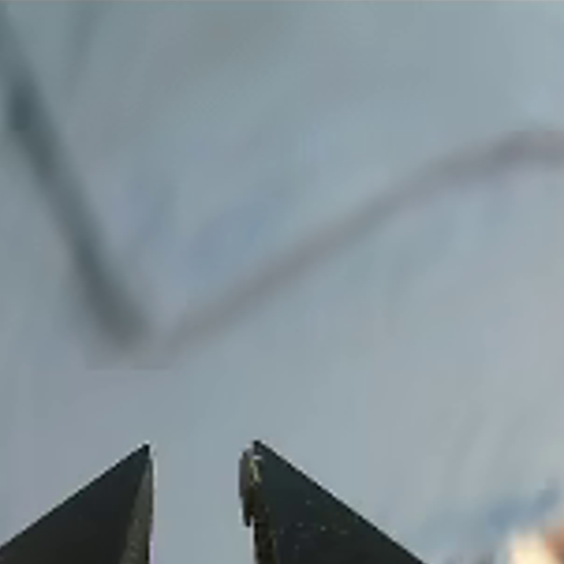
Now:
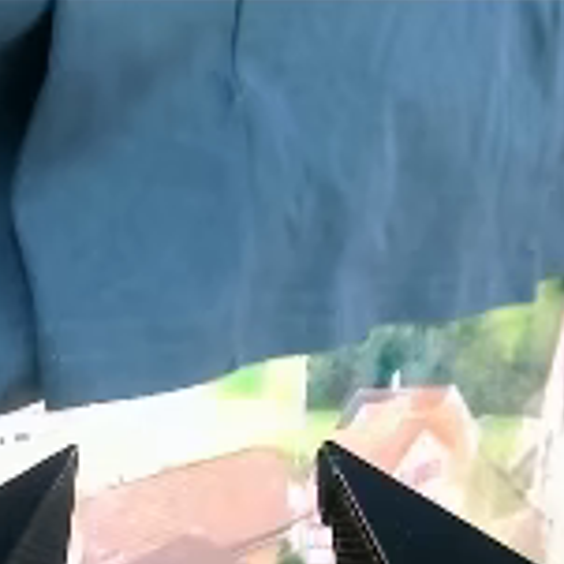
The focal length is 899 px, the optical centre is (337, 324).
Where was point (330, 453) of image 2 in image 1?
on the gripper
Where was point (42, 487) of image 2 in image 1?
on the gripper
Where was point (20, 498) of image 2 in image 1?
on the gripper
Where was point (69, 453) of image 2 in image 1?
on the gripper
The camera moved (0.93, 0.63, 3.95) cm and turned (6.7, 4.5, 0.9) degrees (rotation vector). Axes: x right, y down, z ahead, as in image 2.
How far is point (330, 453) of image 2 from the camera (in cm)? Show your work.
In image 1: it moves with the camera, so can't triangulate
Depth by eye ≈ 15.8 cm
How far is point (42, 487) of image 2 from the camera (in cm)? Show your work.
In image 1: it moves with the camera, so can't triangulate
Depth by eye ≈ 13.7 cm
